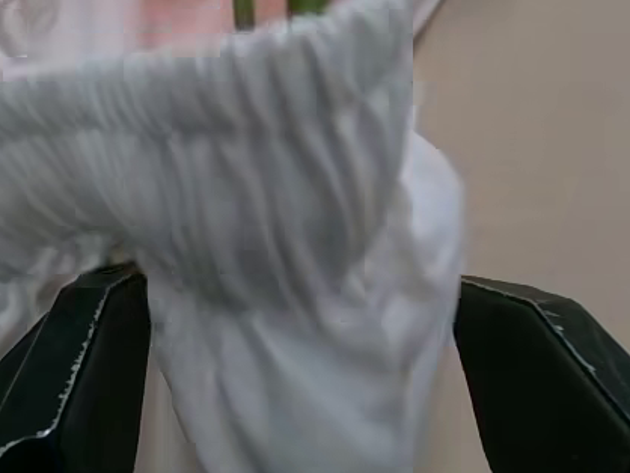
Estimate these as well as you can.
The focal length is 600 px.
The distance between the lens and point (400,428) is 7.1 centimeters.
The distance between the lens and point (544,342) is 7.3 centimeters.
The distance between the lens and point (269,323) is 7.0 centimeters.
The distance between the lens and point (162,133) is 6.2 centimeters.
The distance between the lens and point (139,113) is 6.2 centimeters.
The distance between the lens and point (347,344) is 6.8 centimeters.
